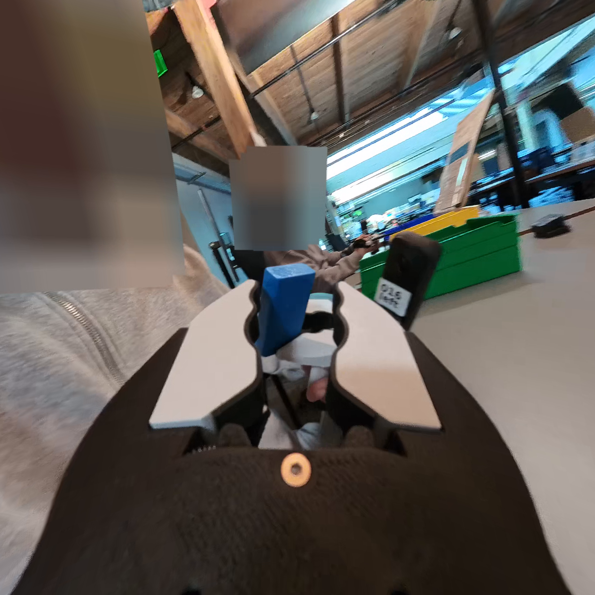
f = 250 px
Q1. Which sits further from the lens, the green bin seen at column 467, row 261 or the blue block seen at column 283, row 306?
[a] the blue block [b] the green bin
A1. b

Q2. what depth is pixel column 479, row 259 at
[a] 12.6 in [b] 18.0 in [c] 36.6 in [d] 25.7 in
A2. b

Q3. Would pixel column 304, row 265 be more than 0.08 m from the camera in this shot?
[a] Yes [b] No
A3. a

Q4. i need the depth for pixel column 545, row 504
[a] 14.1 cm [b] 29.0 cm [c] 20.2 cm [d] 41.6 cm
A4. a

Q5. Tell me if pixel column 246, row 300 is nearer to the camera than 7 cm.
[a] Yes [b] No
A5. b

